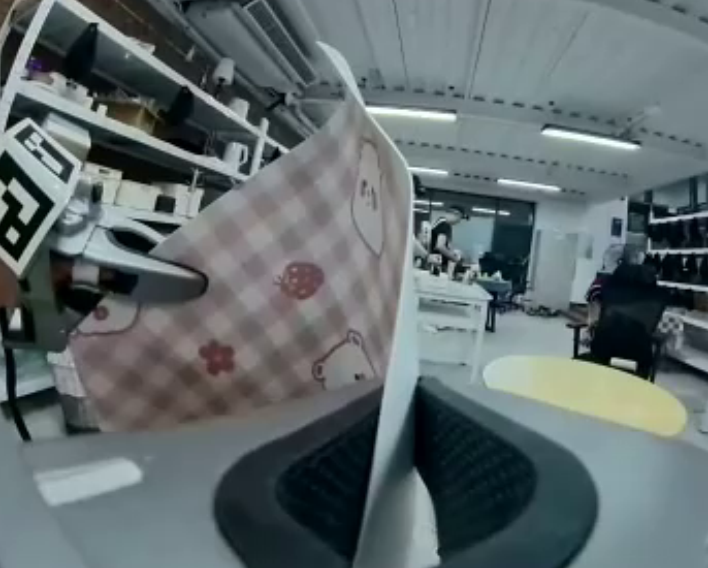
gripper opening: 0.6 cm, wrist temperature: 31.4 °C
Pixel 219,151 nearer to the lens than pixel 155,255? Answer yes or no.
no
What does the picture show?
A gripper's dark padded jaws hold a thin pink checked sheet with bear, strawberry and flower drawings, in a bright workshop with shelves, tables and people in the background.
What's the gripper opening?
0.6 cm
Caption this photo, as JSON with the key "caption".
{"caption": "A gripper holding a pink checked sheet in a workshop"}
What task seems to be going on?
Two grippers seem to be handling a thin patterned sheet.
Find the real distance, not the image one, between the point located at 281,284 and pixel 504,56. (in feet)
9.9
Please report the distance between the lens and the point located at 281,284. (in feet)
0.9
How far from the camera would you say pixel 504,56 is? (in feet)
6.8
